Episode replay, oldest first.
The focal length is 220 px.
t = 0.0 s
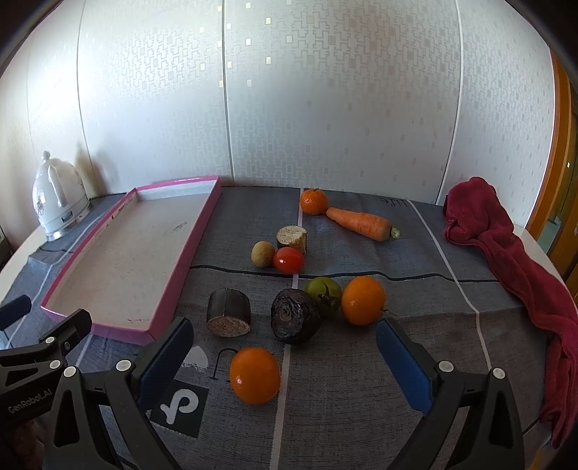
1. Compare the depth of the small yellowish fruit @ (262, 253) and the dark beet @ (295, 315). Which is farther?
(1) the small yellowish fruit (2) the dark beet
(1) the small yellowish fruit
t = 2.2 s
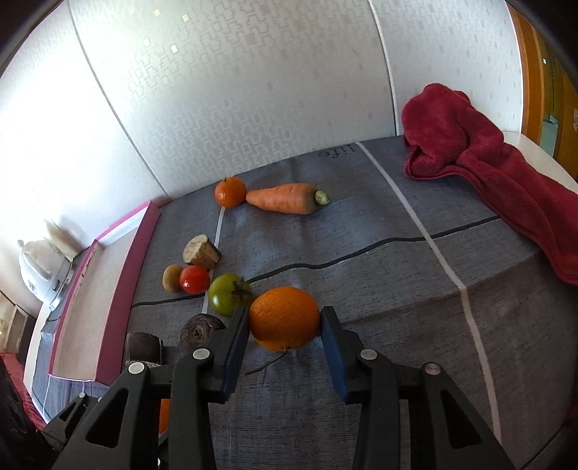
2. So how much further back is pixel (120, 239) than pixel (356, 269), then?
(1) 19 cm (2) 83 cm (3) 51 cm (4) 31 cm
(1) 19 cm
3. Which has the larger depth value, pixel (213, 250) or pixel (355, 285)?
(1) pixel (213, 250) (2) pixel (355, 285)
(1) pixel (213, 250)
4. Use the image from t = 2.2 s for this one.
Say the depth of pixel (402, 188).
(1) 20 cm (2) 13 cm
(1) 20 cm
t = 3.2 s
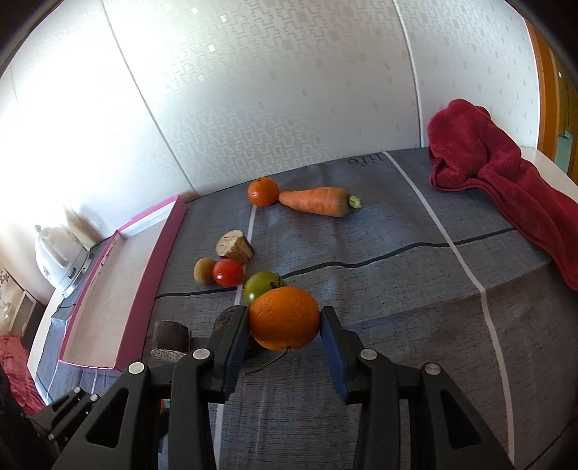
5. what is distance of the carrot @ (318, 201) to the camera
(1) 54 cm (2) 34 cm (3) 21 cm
(3) 21 cm
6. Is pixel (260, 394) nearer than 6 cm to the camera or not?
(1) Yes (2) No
(2) No
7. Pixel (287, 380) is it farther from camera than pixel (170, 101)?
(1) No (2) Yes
(1) No
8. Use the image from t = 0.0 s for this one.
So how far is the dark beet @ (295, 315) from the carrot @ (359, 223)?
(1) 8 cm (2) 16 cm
(2) 16 cm
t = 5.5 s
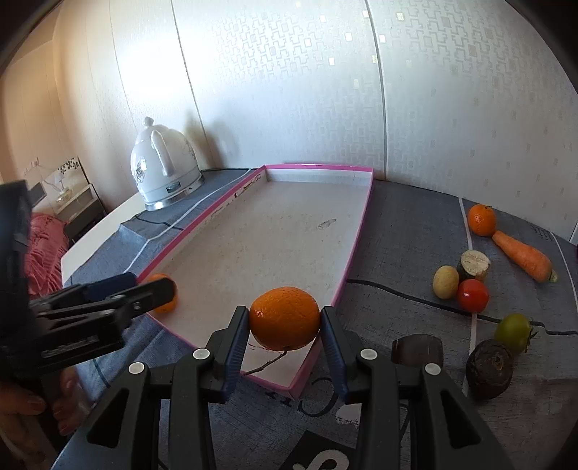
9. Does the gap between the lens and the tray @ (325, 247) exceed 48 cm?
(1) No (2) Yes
(1) No
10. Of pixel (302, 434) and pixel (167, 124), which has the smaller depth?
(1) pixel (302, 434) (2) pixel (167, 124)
(1) pixel (302, 434)
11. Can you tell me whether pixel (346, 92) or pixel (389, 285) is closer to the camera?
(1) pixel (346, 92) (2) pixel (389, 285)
(2) pixel (389, 285)
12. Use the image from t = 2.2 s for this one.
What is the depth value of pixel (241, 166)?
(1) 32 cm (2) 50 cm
(1) 32 cm
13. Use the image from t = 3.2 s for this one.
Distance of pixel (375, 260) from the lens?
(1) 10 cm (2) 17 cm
(2) 17 cm
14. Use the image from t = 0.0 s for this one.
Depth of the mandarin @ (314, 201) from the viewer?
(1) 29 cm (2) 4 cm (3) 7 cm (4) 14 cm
(1) 29 cm
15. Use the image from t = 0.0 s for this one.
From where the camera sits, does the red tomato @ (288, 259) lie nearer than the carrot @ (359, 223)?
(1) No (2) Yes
(2) Yes
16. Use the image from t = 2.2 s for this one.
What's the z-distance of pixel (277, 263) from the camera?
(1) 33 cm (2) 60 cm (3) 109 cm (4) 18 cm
(4) 18 cm
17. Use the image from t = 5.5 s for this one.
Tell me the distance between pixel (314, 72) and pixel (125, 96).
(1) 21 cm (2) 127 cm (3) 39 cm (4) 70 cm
(4) 70 cm
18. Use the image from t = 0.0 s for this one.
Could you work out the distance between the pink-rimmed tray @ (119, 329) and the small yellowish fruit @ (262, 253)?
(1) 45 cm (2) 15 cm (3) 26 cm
(2) 15 cm
